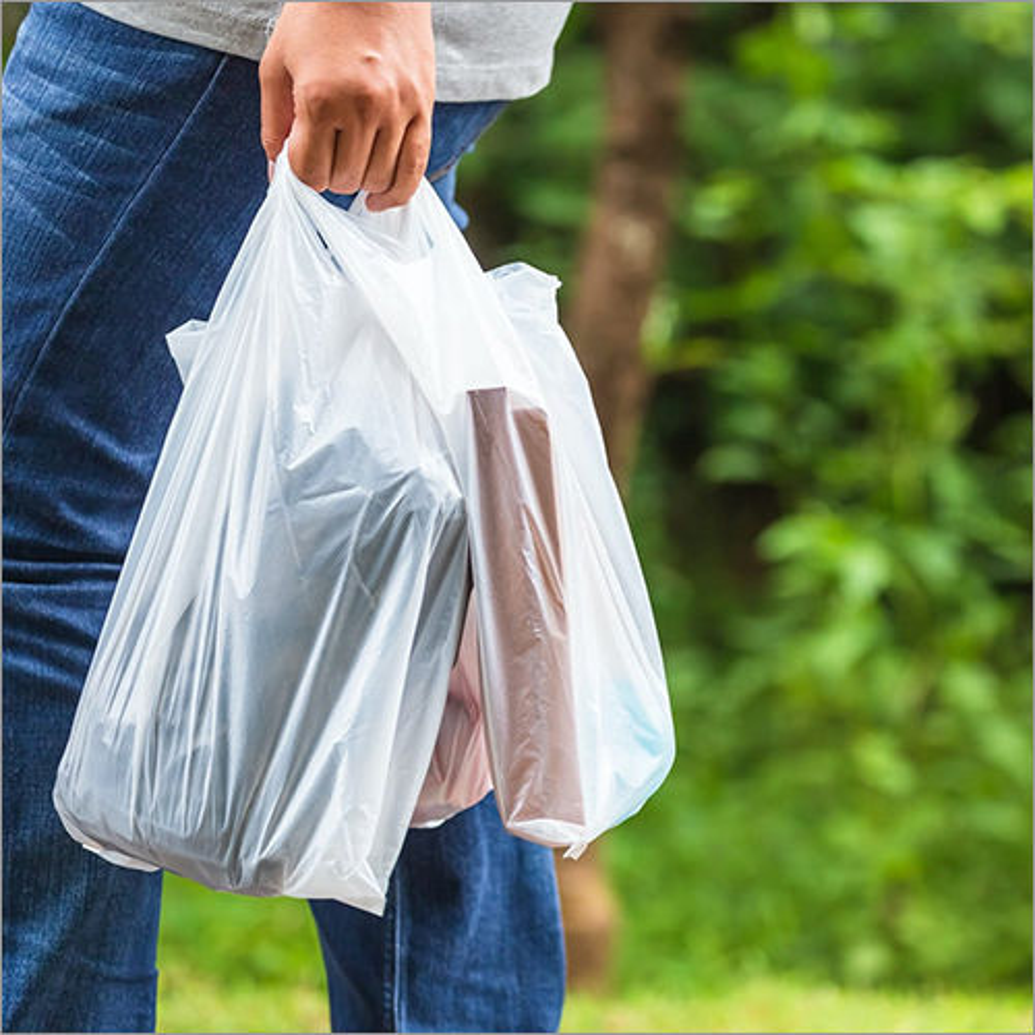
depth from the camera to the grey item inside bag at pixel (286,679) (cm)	144
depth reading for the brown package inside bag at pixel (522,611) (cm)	145
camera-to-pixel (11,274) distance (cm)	156
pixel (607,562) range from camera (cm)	153
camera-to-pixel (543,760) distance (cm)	145
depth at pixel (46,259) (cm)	155
